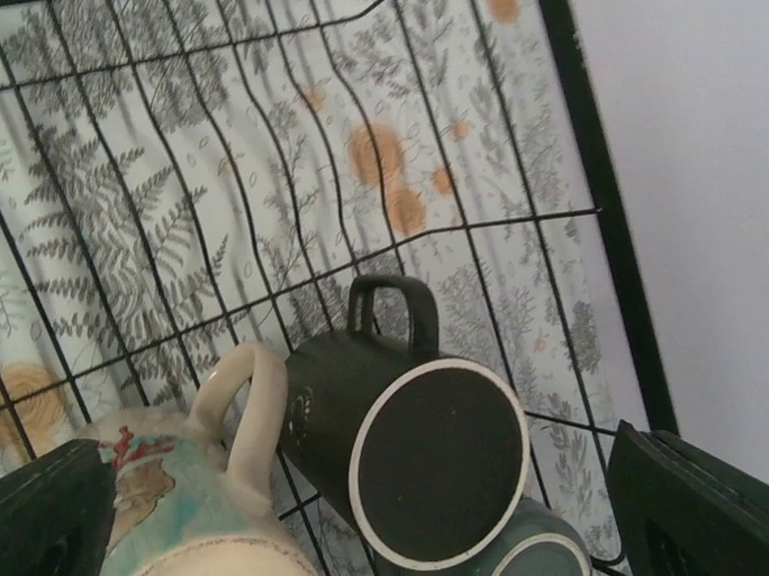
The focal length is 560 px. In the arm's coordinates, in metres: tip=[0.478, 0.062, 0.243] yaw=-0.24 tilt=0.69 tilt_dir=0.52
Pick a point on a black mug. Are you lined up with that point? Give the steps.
Black mug: at (403, 439)
Where the gripper would land, going straight down: (155, 338)
Gap right in the image: about 0.069 m
Gap up in the image: about -0.030 m
Image right, in the arm's axes = (cos(yaw), sin(yaw)) = (cos(-0.24), sin(-0.24)) = (0.971, -0.238)
Image up, in the arm's axes = (-sin(yaw), cos(yaw)) = (0.238, 0.971)
Move = gap right * image right + gap up * image up = 0.069 * (0.971, -0.238) + (-0.030) * (0.238, 0.971) = (0.060, -0.046) m
Goal = tip + move = (0.478, 0.062) + (0.060, -0.046) = (0.538, 0.016) m
Length of the move = sqrt(0.060^2 + (-0.046)^2) = 0.076 m
Lined up (within 0.02 m)? 0.076 >= 0.02, so no
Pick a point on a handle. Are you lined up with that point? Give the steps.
Handle: at (411, 288)
Where the gripper would land, going straight down: (155, 338)
Gap right in the image: about 0.091 m
Gap up in the image: about 0.026 m
Image right, in the arm's axes = (cos(yaw), sin(yaw)) = (cos(-0.24), sin(-0.24)) = (0.971, -0.238)
Image up, in the arm's axes = (-sin(yaw), cos(yaw)) = (0.238, 0.971)
Move = gap right * image right + gap up * image up = 0.091 * (0.971, -0.238) + 0.026 * (0.238, 0.971) = (0.095, 0.004) m
Goal = tip + move = (0.478, 0.062) + (0.095, 0.004) = (0.573, 0.066) m
Length of the move = sqrt(0.095^2 + 0.004^2) = 0.095 m
Lined up (within 0.02 m)? 0.095 >= 0.02, so no
